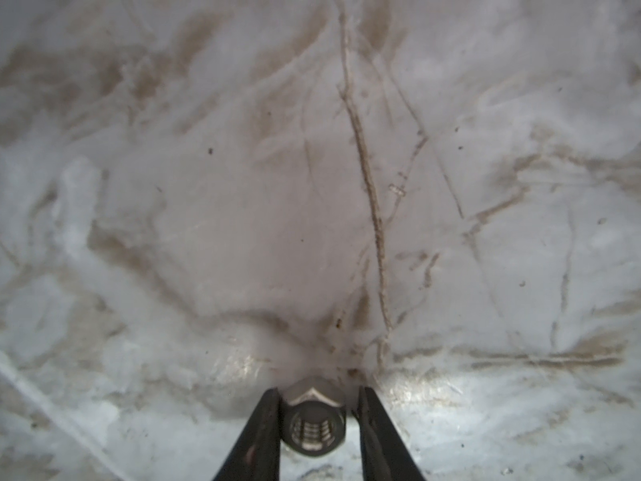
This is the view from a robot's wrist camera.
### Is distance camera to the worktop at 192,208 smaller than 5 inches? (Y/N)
Y

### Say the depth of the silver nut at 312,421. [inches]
About 3.5 inches from the camera.

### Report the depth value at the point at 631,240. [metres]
The depth is 0.085 metres.

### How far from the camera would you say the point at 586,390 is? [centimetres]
Roughly 9.3 centimetres.

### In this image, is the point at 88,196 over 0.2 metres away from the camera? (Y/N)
N

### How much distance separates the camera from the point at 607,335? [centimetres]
Close to 9.0 centimetres.

